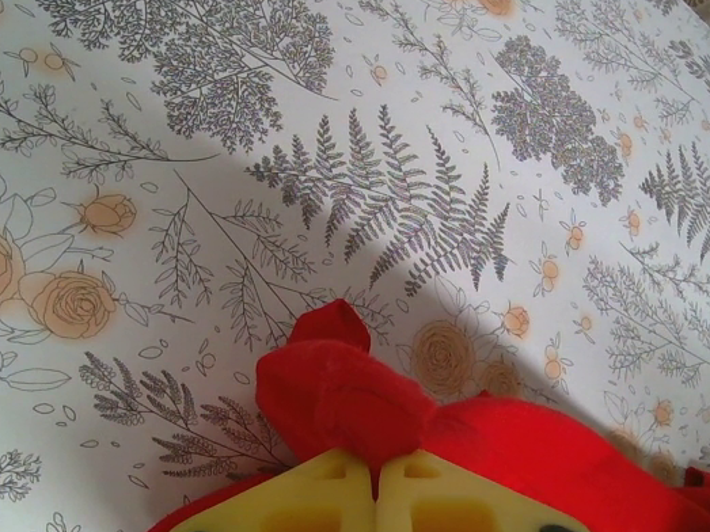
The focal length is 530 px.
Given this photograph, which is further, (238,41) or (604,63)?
(604,63)

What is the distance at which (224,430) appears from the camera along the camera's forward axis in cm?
22.5

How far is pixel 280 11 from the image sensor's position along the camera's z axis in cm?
27.3

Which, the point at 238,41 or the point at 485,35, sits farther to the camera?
the point at 485,35

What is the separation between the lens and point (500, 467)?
25.1 cm

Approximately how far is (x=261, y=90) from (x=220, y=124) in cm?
2.9

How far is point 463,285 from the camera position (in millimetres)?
294

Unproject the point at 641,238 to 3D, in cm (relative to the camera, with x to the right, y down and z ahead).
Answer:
(20.4, -2.0, 37.1)

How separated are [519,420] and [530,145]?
17.4cm

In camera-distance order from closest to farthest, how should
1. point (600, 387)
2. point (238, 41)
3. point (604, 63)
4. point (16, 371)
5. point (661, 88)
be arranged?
point (16, 371) < point (238, 41) < point (600, 387) < point (604, 63) < point (661, 88)

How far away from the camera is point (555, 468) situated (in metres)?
0.269

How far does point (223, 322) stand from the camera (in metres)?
0.233

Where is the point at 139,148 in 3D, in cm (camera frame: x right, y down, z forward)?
(-9.3, -5.1, 23.0)

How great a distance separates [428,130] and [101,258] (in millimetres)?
184

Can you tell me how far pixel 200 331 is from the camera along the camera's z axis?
0.228 meters

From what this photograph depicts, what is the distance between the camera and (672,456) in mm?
347

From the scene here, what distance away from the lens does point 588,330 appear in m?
0.332

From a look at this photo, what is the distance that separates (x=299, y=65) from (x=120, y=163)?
104 millimetres

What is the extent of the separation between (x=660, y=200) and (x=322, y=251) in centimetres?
27.8

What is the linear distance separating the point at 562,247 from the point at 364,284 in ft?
0.477

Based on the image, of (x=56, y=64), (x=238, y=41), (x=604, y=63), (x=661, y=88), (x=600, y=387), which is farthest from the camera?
(x=661, y=88)

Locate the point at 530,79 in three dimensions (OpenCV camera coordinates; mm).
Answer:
(116, -123, 348)
